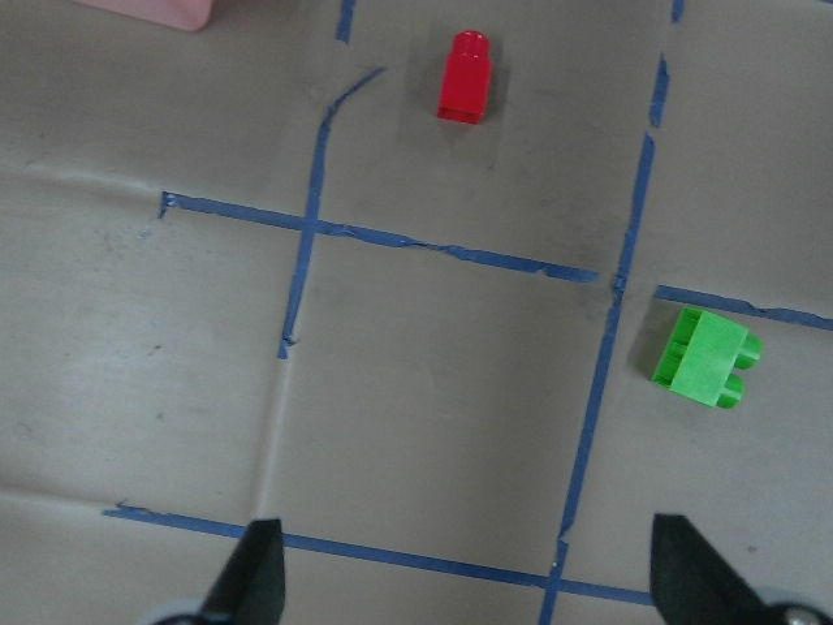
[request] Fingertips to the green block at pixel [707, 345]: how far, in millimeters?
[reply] about 335 millimeters
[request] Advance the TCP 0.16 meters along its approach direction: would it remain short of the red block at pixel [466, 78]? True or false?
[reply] true
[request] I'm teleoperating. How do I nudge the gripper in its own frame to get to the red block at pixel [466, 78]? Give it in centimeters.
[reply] 1.9 centimeters to the right, then 19.5 centimeters up, then 27.3 centimeters forward
